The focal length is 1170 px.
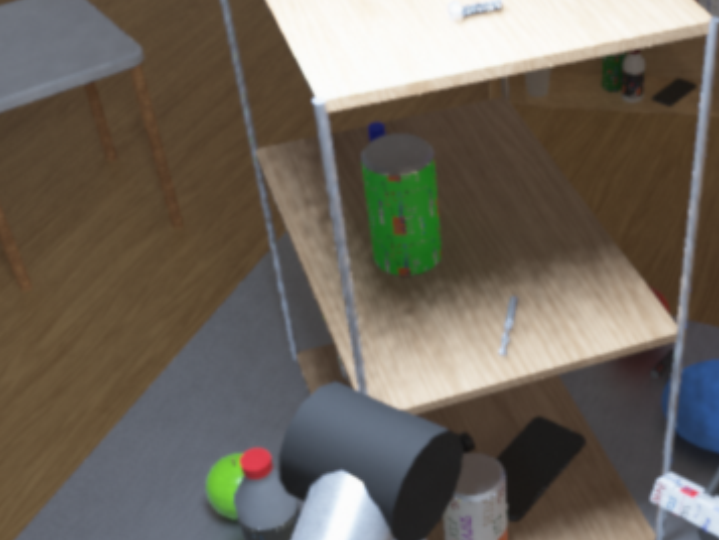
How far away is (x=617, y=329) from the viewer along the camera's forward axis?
104.4cm

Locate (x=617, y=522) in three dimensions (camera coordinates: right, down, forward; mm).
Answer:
(280, 276, 1242)

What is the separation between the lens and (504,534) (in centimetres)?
119.9

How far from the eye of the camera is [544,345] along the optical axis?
1.037 meters

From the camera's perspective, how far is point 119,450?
4.696ft

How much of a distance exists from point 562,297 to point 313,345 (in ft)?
1.725

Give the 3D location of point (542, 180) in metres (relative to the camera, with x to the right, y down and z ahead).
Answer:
(0.193, -0.096, 1.241)

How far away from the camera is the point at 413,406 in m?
0.995

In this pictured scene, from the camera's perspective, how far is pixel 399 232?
1.098 metres

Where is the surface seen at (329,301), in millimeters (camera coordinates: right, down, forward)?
(-28, 30, 1118)

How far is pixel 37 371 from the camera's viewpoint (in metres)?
2.596

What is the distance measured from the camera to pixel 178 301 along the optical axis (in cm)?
273.8

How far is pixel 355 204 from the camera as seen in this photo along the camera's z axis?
1.238 metres
